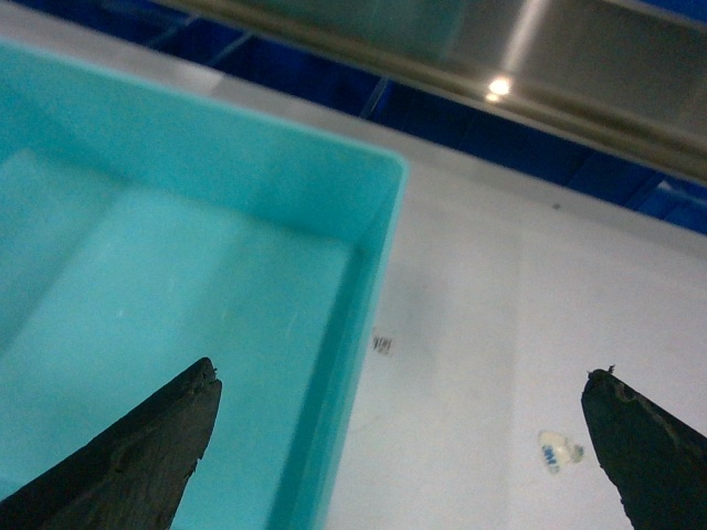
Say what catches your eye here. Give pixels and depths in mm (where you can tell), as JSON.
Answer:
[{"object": "bin", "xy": [166, 276], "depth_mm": 329}, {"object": "small sticker", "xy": [558, 451]}]

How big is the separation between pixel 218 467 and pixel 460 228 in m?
0.275

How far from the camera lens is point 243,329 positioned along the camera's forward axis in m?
0.316

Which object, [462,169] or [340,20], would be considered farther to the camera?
[462,169]

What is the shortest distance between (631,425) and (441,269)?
29.3 cm

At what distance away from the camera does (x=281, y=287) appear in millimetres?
340

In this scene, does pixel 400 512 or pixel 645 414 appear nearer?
pixel 645 414

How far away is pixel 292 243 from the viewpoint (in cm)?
36.3

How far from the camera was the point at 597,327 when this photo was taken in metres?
0.371

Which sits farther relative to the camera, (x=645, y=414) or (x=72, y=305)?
(x=72, y=305)

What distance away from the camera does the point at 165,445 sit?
77 mm

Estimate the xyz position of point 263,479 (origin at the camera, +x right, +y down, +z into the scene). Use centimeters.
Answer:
(-5.9, 12.2, 26.5)

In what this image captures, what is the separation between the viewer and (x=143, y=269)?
32.9cm

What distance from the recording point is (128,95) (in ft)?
0.982

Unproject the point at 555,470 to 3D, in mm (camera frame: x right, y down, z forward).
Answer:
(129, 130, 296)

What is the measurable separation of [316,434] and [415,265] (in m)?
0.160

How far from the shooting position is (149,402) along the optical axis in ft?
0.273

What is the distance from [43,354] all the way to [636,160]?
1.561ft
